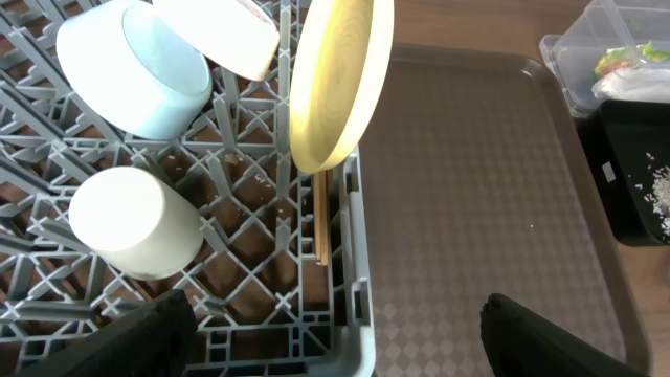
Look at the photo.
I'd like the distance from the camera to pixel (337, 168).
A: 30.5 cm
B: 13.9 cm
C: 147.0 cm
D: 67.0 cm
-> A: 30.5 cm
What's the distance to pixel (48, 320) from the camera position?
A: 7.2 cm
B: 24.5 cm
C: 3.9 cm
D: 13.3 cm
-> B: 24.5 cm
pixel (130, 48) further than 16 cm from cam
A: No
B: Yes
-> B: Yes
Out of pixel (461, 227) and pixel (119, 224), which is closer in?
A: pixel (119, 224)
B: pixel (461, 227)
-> A: pixel (119, 224)
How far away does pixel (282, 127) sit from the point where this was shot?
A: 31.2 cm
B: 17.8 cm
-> A: 31.2 cm
